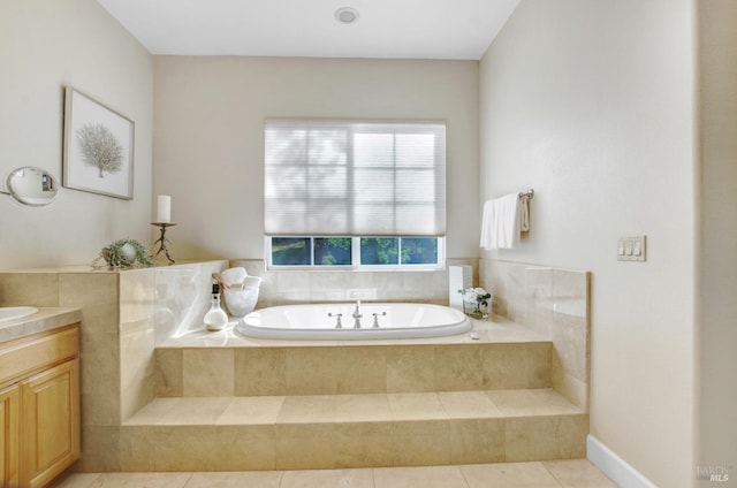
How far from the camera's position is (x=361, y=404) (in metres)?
1.93

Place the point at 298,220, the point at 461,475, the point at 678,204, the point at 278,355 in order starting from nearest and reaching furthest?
the point at 678,204
the point at 461,475
the point at 278,355
the point at 298,220

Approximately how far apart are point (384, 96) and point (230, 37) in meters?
1.32

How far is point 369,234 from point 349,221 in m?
0.21

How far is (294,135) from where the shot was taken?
10.3ft

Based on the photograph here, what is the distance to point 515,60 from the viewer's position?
2.57 meters

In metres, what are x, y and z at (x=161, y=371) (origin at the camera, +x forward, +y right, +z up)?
(2.03, -1.18, -0.72)

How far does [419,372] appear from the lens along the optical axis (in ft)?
6.77

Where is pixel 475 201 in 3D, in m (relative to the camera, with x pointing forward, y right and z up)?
(3.26, 0.97, 0.38)

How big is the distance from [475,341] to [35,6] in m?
3.10

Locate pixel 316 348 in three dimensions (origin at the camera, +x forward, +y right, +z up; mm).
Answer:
(2039, -300, -596)

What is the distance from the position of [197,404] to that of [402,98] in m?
2.79

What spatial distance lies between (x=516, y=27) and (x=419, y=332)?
225cm

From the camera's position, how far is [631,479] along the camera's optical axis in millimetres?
1544

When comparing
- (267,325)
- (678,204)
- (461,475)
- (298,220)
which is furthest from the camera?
(298,220)

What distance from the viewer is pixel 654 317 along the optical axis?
1433 mm

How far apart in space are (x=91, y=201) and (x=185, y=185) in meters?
0.82

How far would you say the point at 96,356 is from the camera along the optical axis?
175 cm

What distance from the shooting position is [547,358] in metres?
2.11

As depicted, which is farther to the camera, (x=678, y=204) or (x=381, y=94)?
(x=381, y=94)

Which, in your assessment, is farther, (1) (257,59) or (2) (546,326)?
(1) (257,59)

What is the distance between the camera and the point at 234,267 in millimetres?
3102

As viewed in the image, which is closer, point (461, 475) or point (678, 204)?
point (678, 204)
